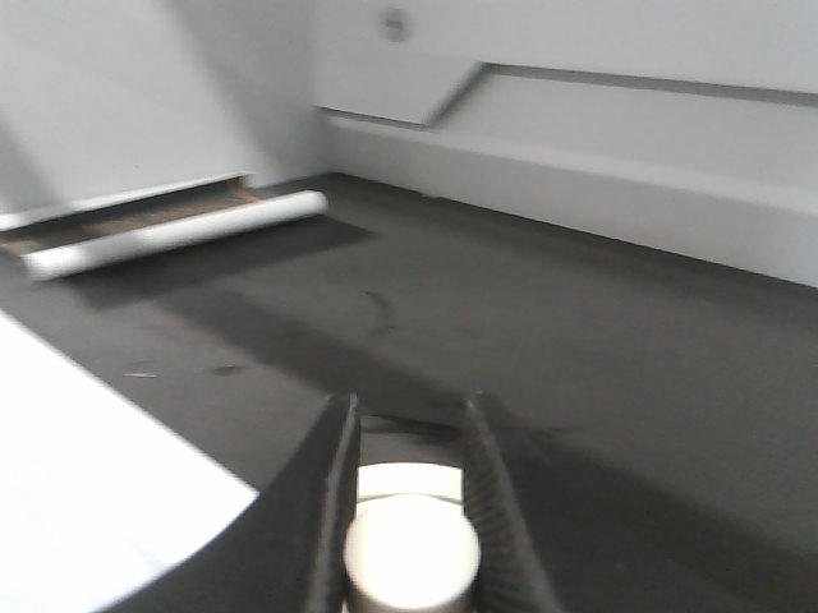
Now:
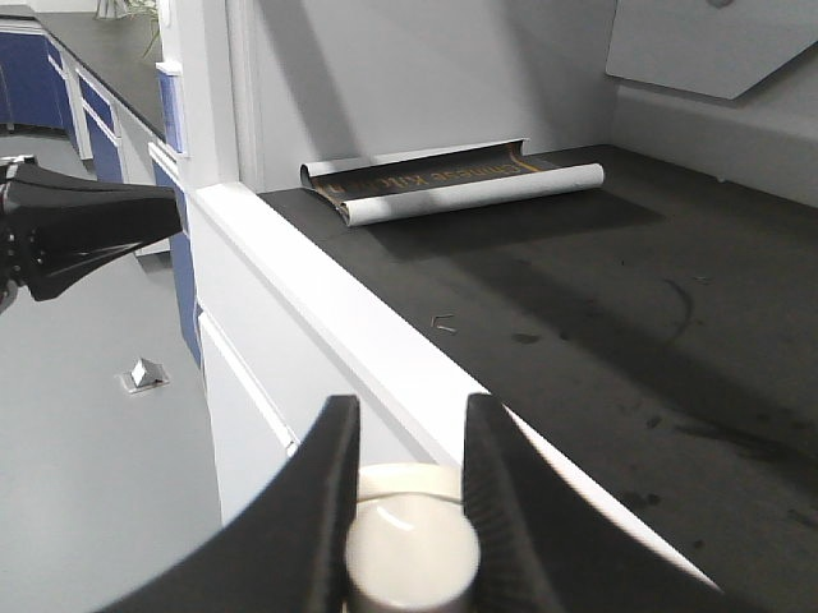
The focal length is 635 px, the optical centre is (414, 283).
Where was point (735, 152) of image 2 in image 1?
[437, 171]
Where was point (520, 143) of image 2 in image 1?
[246, 177]
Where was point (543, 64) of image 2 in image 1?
[255, 99]
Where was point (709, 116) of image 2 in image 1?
[412, 141]
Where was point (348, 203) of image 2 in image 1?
[34, 255]
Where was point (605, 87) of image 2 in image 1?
[320, 119]
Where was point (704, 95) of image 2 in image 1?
[405, 122]
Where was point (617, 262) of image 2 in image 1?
[328, 282]
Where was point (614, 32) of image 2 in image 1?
[320, 67]
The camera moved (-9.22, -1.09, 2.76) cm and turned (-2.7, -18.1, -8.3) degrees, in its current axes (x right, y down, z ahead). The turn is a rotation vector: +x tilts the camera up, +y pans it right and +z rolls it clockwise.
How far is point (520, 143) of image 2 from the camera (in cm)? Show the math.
In image 1: (246, 177)
Lens distortion: small
Without the rotation = (246, 177) rotated by (2.7, 18.1, 8.3) degrees = (468, 141)
Disparity in x = 468 - 520 = -52 px
Pixels from centre = 468 - 414 = 54 px
Depth = (focal length * move right - pixels from centre * move ahead) / disparity = (635 * (-9.22) - 54 * 2.76) / (-52) = (-5854.7 - 149.04) / (-52) = -6003.74 / (-52) = 115.5 cm
